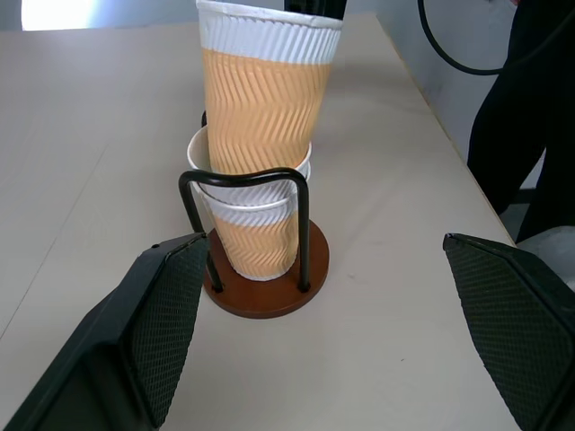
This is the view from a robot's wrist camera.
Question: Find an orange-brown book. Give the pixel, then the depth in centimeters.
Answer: Orange-brown book not visible

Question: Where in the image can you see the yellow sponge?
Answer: Yellow sponge not visible

